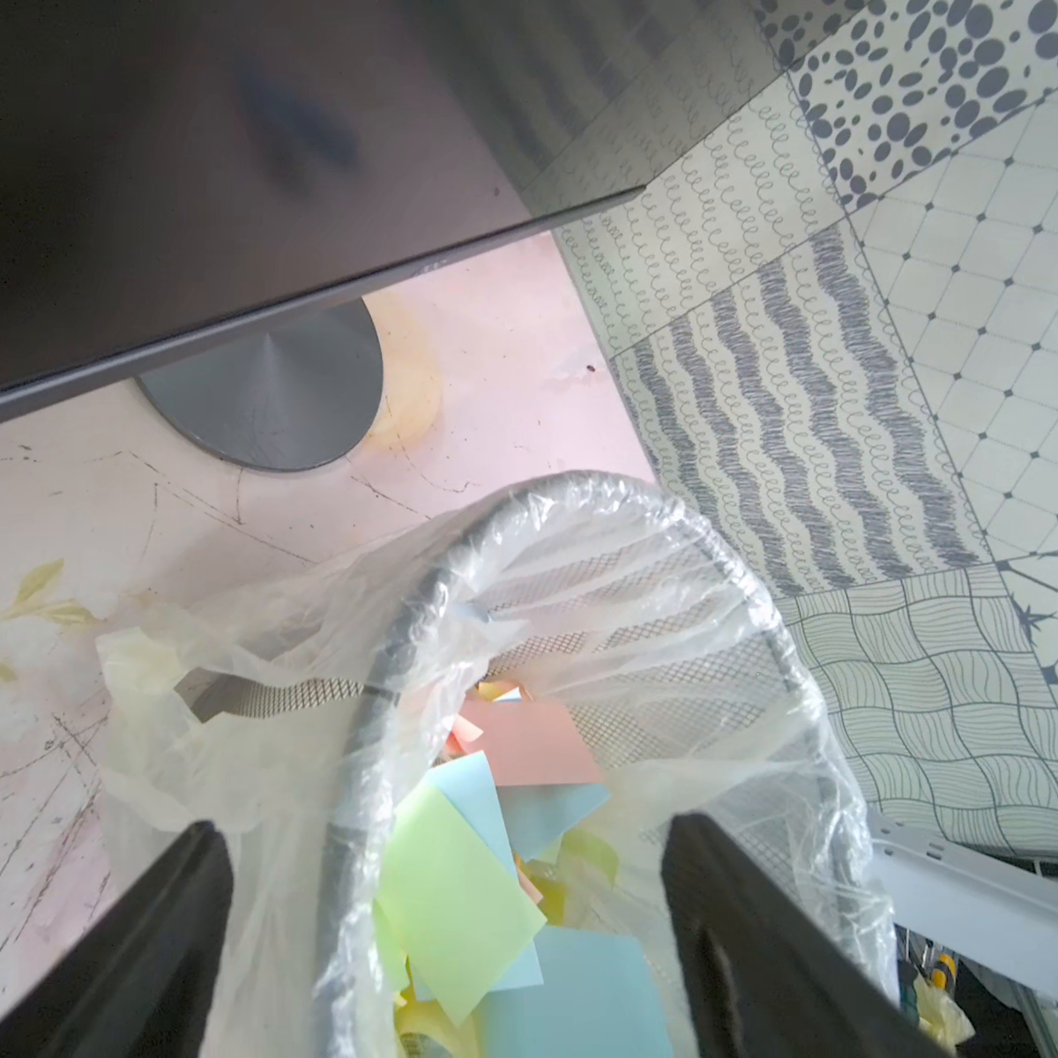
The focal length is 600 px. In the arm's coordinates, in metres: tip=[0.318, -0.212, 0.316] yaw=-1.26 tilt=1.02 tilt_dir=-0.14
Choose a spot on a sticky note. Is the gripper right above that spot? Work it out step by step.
Sticky note: at (592, 1011)
Where the gripper would land: (360, 839)
Error right in the picture ≈ 0.144 m
Error up in the picture ≈ -0.065 m
Picture right, in the arm's axes = (cos(yaw), sin(yaw)) = (cos(-1.26), sin(-1.26)) = (0.306, -0.952)
Picture up, in the arm's axes = (-sin(yaw), cos(yaw)) = (0.952, 0.306)
Move = error right · picture right + error up · picture up = 0.144 · (0.306, -0.952) + (-0.065) · (0.952, 0.306) = (-0.018, -0.157) m
New position = tip + move = (0.318, -0.212) + (-0.018, -0.157) = (0.300, -0.369) m
Length of the move = √((-0.018)² + (-0.157)²) = 0.158 m
Lined up (within 0.02 m)? 0.158 ≥ 0.02, so no
